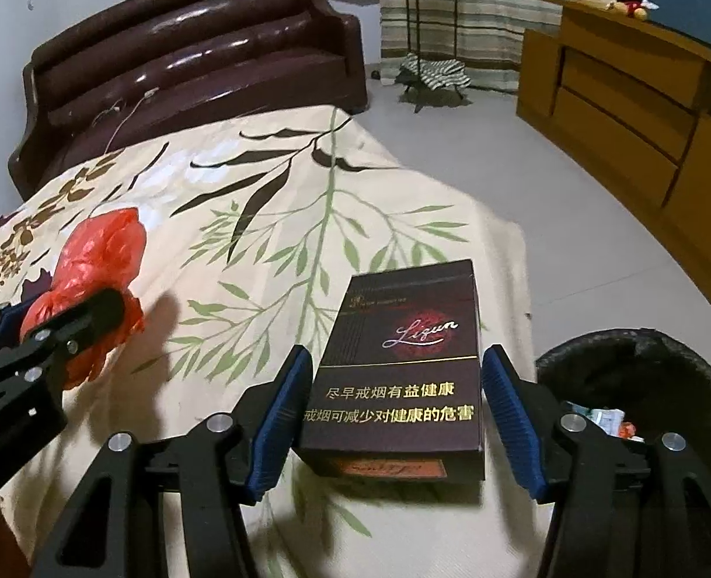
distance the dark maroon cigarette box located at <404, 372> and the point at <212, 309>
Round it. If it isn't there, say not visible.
roughly 13 cm
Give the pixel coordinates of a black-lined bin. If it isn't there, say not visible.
<690, 389>
